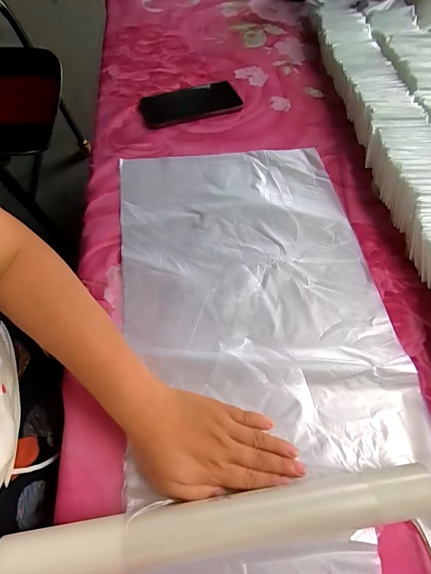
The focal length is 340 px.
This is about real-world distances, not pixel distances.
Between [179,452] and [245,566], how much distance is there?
10.5cm

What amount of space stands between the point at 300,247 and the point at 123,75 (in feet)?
1.46

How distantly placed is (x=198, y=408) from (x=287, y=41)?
26.73 inches

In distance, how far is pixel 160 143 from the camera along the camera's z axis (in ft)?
1.66

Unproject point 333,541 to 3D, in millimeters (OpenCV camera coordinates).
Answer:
(101, 218, 308)

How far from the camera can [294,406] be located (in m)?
0.36

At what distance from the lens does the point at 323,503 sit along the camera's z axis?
0.30 metres

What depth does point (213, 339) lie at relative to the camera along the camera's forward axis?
1.249 feet

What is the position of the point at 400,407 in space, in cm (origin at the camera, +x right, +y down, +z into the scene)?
(19.0, 12.3, 36.3)

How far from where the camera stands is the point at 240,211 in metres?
0.46

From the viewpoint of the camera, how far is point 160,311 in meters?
0.39

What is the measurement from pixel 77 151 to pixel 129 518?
1291 millimetres

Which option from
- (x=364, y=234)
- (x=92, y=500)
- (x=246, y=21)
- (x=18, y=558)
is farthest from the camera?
(x=246, y=21)

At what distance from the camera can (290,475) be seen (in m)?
0.32

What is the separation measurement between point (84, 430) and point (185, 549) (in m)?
0.14

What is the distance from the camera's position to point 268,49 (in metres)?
0.62

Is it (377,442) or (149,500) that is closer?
(149,500)

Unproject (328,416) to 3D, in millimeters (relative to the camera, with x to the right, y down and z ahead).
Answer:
(115, 130, 355)

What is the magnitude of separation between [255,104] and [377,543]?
1.953 ft

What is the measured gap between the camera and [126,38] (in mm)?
610

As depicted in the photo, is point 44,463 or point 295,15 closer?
point 44,463

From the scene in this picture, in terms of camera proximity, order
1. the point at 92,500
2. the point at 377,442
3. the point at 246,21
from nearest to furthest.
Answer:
1. the point at 92,500
2. the point at 377,442
3. the point at 246,21

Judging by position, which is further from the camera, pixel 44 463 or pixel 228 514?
pixel 44 463
